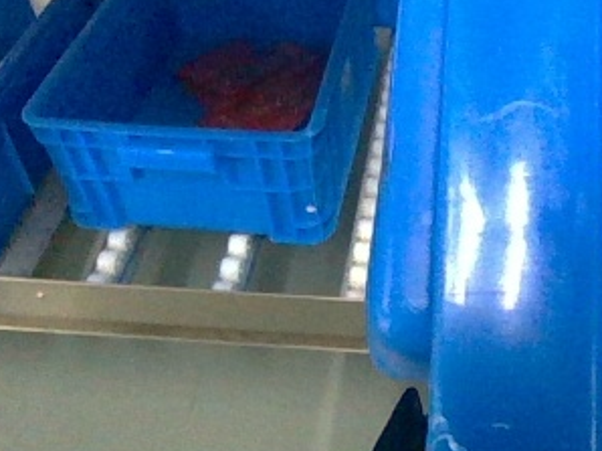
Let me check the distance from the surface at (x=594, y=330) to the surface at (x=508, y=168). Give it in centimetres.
1.6
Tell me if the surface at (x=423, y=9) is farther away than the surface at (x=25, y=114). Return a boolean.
False
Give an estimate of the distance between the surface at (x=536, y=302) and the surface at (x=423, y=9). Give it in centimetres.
3.1
